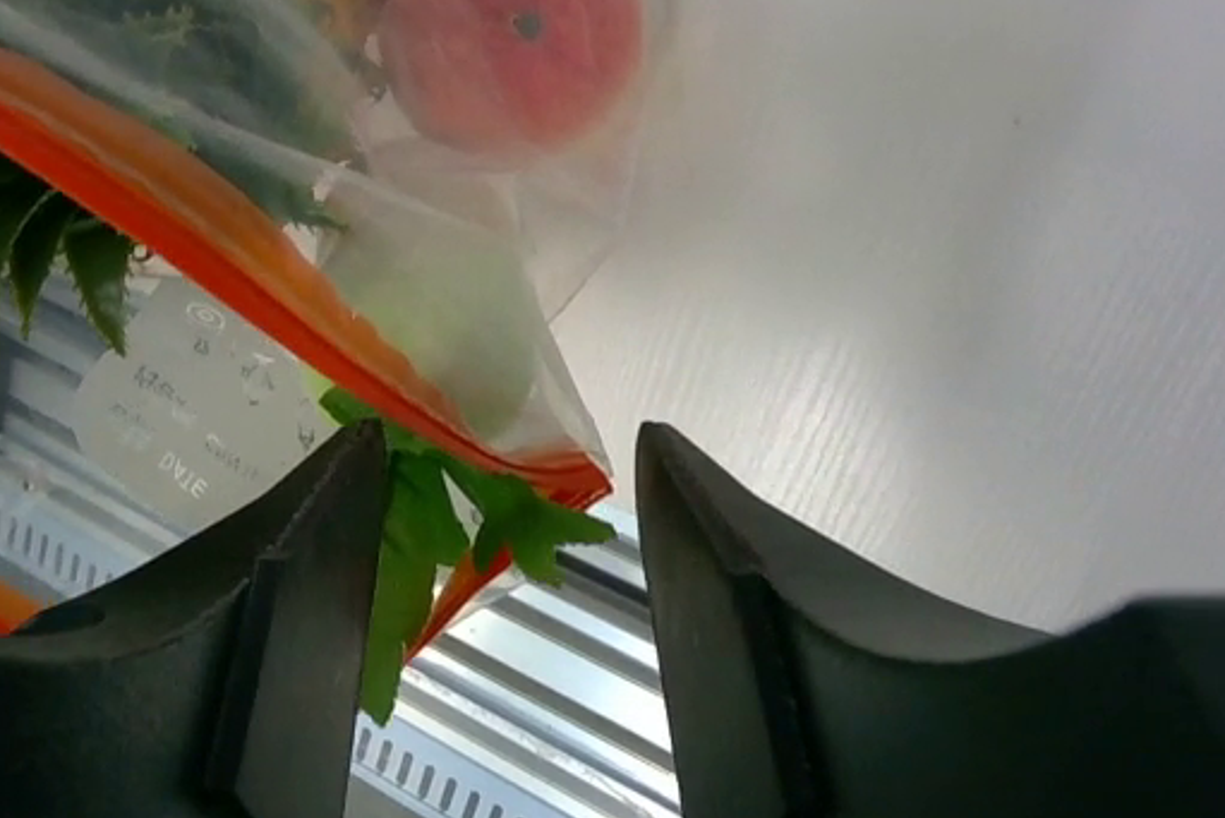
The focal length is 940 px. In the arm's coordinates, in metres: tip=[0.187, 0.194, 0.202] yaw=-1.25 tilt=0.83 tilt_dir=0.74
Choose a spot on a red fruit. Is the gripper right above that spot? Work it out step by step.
Red fruit: at (511, 25)
Spot straight below the gripper: (738, 311)
Offset right in the image ~ -0.073 m
Offset up in the image ~ 0.097 m
Image right, in the arm's axes = (cos(yaw), sin(yaw)) = (cos(-1.25), sin(-1.25)) = (0.315, -0.949)
Image up, in the arm's axes = (-sin(yaw), cos(yaw)) = (0.949, 0.315)
Move = offset right * image right + offset up * image up = -0.073 * (0.315, -0.949) + 0.097 * (0.949, 0.315) = (0.069, 0.100) m
New position = tip + move = (0.187, 0.194) + (0.069, 0.100) = (0.256, 0.294) m
Distance to move = sqrt(0.069**2 + 0.100**2) = 0.121 m
Lined up (within 0.02 m)? 0.121 >= 0.02, so no
